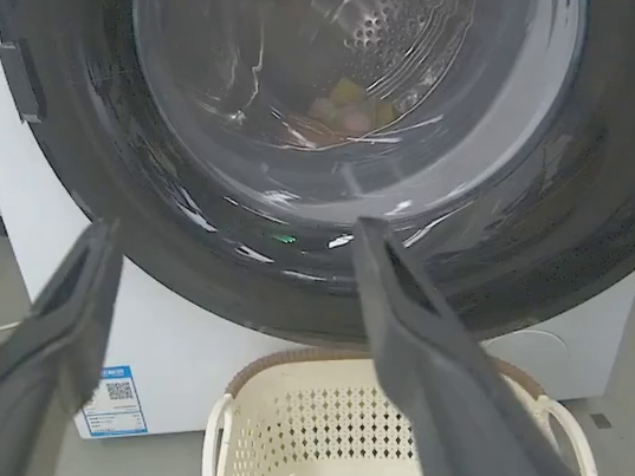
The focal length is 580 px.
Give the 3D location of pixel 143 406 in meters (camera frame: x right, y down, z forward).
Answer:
(-0.196, 0.191, 0.644)

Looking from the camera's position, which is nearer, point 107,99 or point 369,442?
point 107,99

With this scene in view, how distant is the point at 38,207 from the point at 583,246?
45.0 cm

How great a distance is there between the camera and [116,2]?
41.4 cm

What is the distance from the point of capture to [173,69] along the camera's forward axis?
0.47 meters

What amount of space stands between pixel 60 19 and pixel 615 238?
438 mm

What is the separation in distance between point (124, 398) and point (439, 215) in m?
0.40

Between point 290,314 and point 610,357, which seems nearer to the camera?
point 290,314

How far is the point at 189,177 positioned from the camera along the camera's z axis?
1.591ft

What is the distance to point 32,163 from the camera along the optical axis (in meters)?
0.47

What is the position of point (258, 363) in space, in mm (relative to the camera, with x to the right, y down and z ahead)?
(-60, 127, 589)

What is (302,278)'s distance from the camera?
1.697 ft

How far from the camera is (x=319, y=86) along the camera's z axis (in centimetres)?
50.1

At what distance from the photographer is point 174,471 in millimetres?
665

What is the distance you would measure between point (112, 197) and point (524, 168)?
1.095 feet

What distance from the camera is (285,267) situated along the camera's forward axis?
51.3cm

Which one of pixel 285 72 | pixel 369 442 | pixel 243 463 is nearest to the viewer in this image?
pixel 285 72

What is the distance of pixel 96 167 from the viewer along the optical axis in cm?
44.9

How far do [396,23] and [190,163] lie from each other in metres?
0.21

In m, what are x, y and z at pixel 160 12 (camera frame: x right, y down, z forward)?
(-0.124, -0.179, 0.437)

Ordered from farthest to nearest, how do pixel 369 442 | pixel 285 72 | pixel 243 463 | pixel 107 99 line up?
pixel 369 442 → pixel 243 463 → pixel 285 72 → pixel 107 99

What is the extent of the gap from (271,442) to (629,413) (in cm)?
42.2
